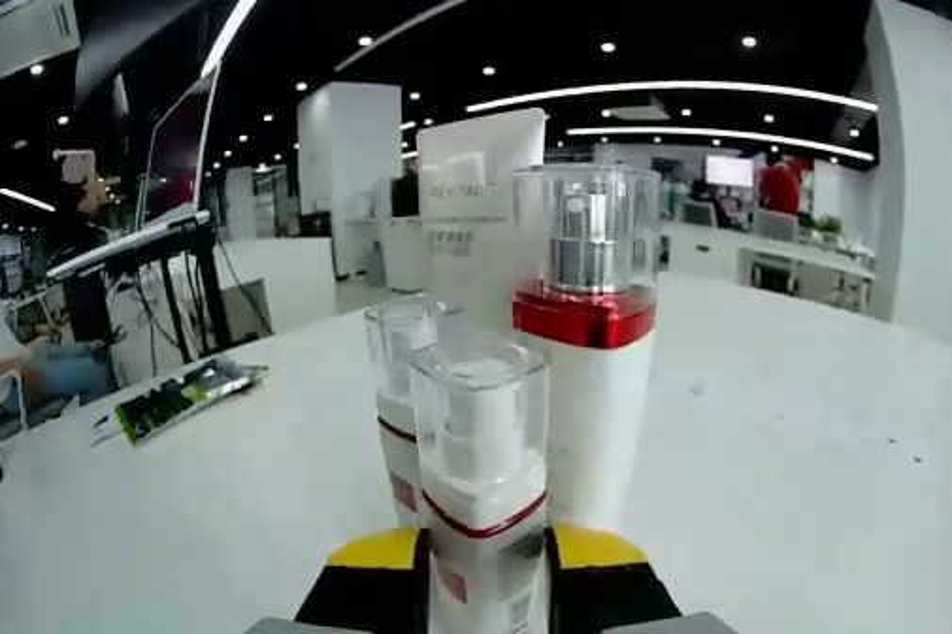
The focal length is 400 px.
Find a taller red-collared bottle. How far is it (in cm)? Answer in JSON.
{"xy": [585, 216], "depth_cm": 10.1}
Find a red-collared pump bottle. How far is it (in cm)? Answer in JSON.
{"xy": [404, 325], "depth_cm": 12.6}
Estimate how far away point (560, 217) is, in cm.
10.6
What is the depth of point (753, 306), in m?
0.57
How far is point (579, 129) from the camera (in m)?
5.03
